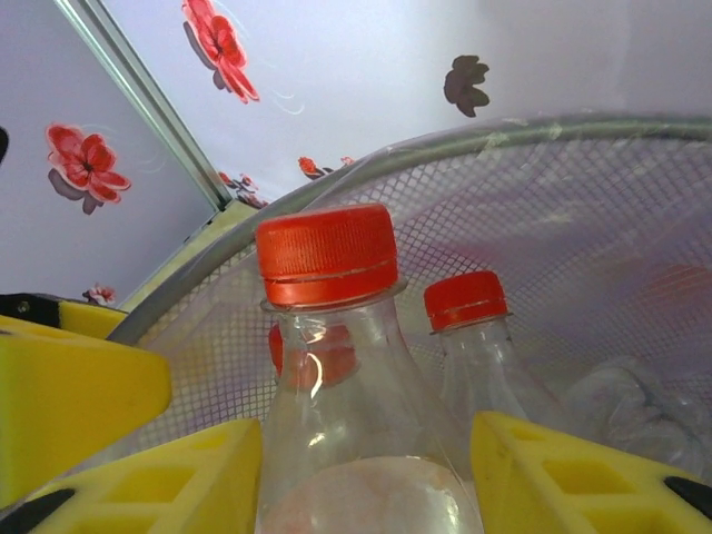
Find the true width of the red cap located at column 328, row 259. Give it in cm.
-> 1.7 centimetres
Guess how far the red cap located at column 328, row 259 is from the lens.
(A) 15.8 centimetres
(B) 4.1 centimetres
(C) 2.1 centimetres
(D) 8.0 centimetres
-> D
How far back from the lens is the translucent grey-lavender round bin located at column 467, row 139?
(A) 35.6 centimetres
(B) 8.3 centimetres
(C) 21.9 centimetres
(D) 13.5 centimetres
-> D
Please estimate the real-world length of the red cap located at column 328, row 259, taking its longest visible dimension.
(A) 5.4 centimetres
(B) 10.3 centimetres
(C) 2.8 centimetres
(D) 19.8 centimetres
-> C
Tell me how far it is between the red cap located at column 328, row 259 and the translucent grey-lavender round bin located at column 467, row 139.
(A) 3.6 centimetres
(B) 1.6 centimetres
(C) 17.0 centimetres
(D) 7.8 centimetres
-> D
